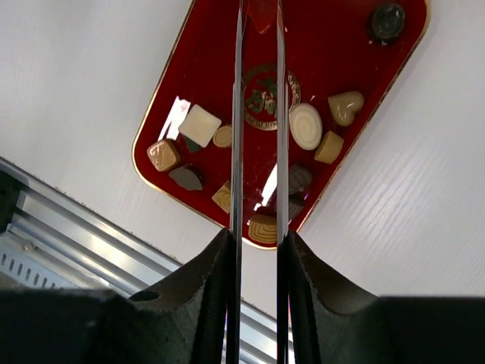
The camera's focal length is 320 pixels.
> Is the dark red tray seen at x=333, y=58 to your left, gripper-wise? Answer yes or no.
no
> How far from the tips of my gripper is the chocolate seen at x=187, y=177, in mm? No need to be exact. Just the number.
163
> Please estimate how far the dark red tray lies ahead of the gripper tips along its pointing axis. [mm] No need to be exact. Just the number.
172
